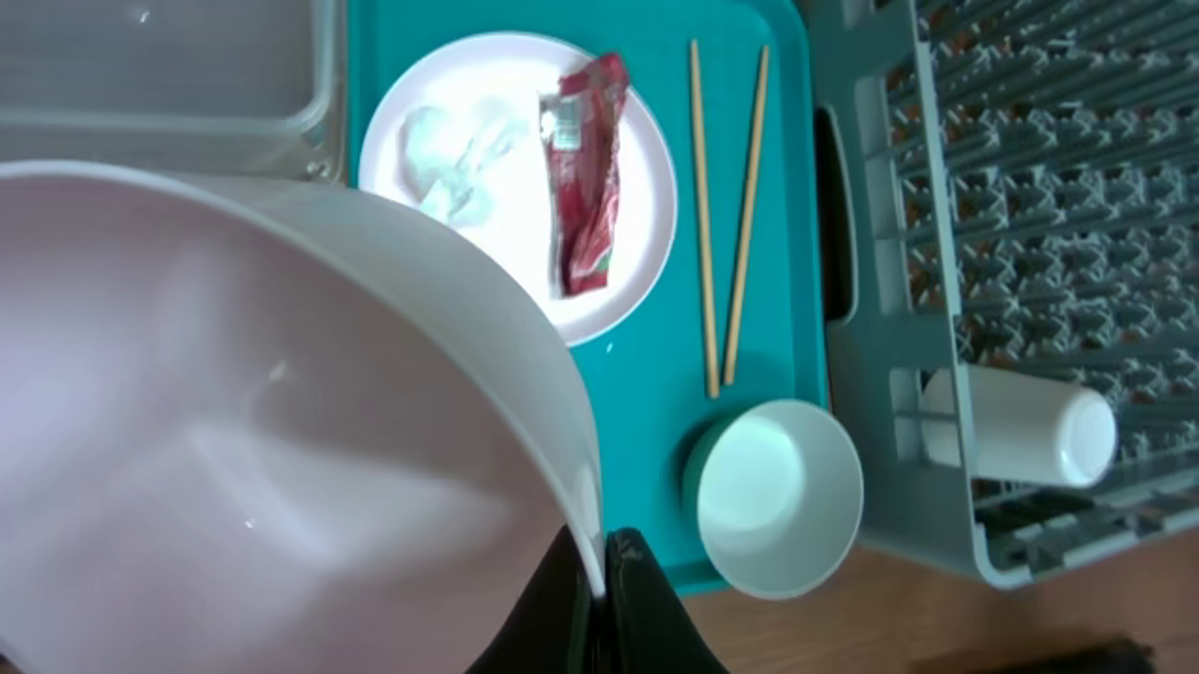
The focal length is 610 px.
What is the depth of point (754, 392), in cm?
41.8
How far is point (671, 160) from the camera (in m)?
0.377
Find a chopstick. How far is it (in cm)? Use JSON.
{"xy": [763, 64], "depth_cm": 42.3}
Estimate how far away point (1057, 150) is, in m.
0.497
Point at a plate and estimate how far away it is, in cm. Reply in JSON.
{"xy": [506, 66], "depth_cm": 35.6}
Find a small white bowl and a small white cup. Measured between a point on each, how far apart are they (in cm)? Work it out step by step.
Small white bowl: at (772, 476), depth ≈ 41.8 cm
Small white cup: at (1042, 418), depth ≈ 34.4 cm
Gap in the image plane ≈ 14.3 cm
Depth gap = 41.8 − 34.4 = 7.4 cm
Straight-line distance = √(gap in the image plane² + depth gap²) = √(14.3² + 7.4²) = 16.1 cm
